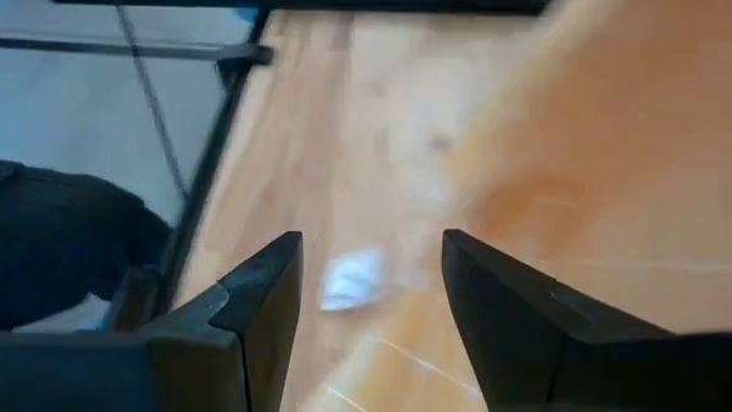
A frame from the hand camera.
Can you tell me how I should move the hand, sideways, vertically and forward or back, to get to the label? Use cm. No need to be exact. left by 0 cm / down by 10 cm / forward by 14 cm
